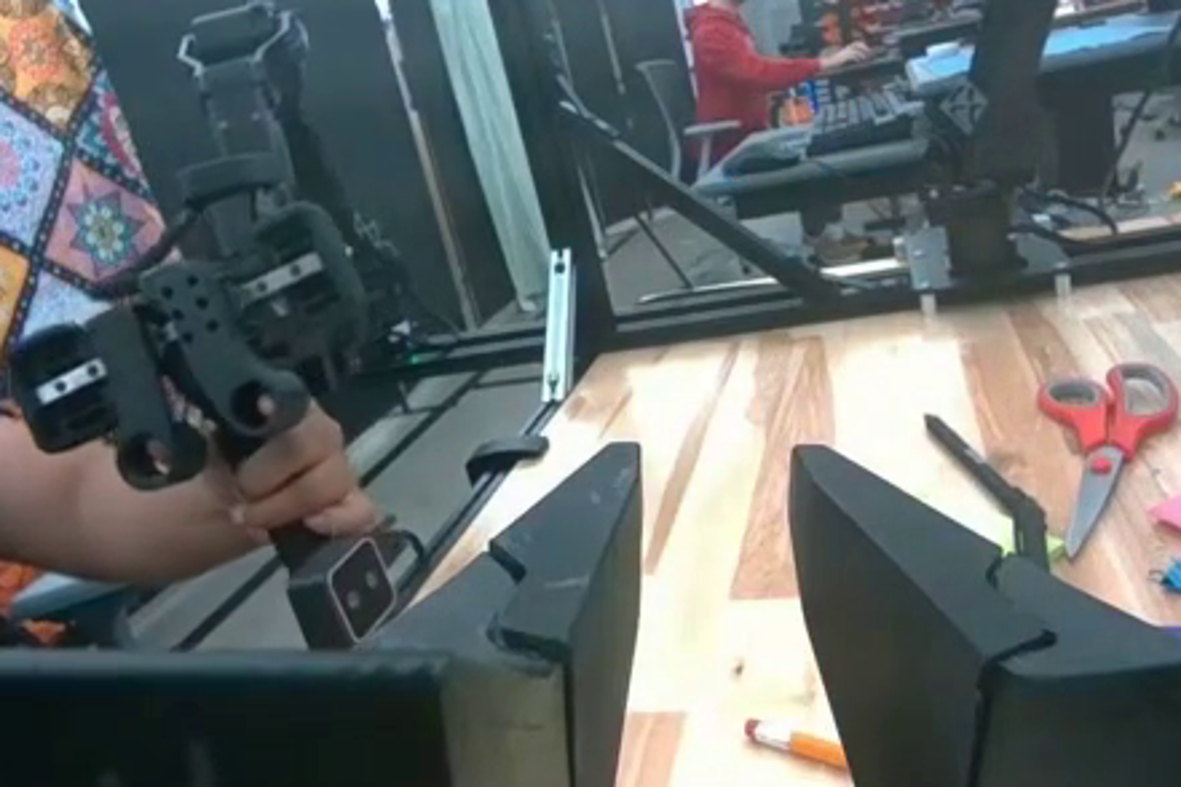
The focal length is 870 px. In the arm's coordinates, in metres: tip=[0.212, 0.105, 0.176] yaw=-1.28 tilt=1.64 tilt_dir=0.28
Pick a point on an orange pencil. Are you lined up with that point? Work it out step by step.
Orange pencil: pixel (772, 734)
Where the gripper would land if lowered vertically: below the image
Error right in the image ≈ 0.004 m
Error up in the image ≈ 0.172 m
Image right, in the arm's axes = (cos(yaw), sin(yaw)) = (cos(-1.28), sin(-1.28)) = (0.287, -0.958)
Image up, in the arm's axes = (-sin(yaw), cos(yaw)) = (0.958, 0.287)
Move = error right × image right + error up × image up = 0.004 × (0.287, -0.958) + 0.172 × (0.958, 0.287) = (0.166, 0.046) m
New position = tip + move = (0.212, 0.105) + (0.166, 0.046) = (0.378, 0.151) m
Distance to move = √(0.166² + 0.046²) = 0.172 m
Lined up (within 0.02 m)? 0.172 ≥ 0.02, so no
